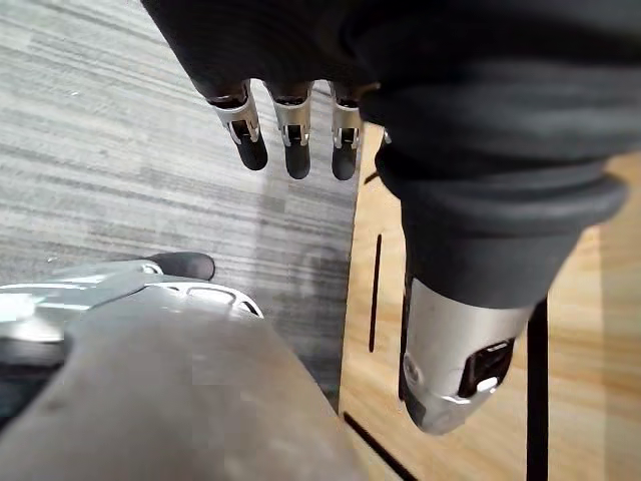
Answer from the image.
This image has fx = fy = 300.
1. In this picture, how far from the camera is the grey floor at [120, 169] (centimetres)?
approx. 59.4 cm
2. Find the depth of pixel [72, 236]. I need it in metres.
approx. 0.556 m
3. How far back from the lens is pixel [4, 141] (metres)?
approx. 0.533 m
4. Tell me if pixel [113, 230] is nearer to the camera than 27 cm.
no
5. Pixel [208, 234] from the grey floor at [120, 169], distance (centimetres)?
approx. 20.4 cm
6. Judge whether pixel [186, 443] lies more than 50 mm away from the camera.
yes
